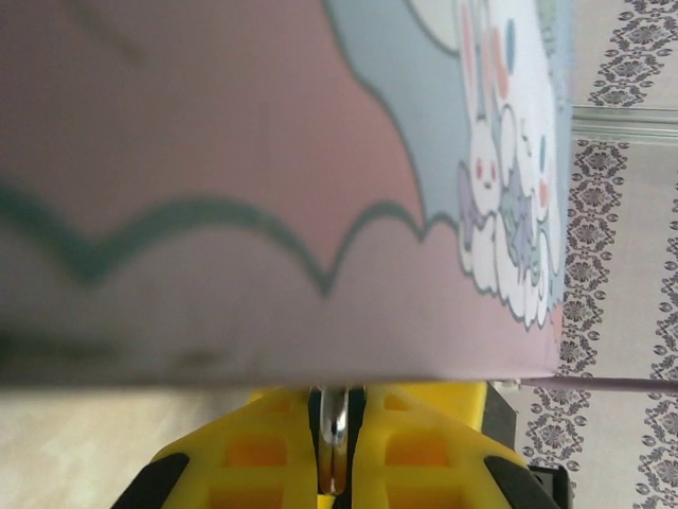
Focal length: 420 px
Q1. How do pixel (672, 365) and pixel (251, 475) compare, which is closer to the camera? Tell me briefly.
A1. Pixel (251, 475) is nearer the lens.

Q2. In this picture, how far from the camera is pixel (55, 476)? Tell me briefly.
A2. Around 11.2 cm.

Q3. Is pixel (84, 471) nearer the camera than pixel (590, 107) is? Reply YES or NO.
A3. YES.

Q4. Tell me the distance between pixel (644, 268) and pixel (55, 476). Tell me briefly.
A4. ~70.6 cm

Q5. What's the z-distance of pixel (644, 268) from the camera? Tell me briefly.
A5. The camera is 58.7 cm from pixel (644, 268).

Q6. Is it more than 30 cm from the camera to pixel (670, 406)? Reply YES or NO.
A6. YES.

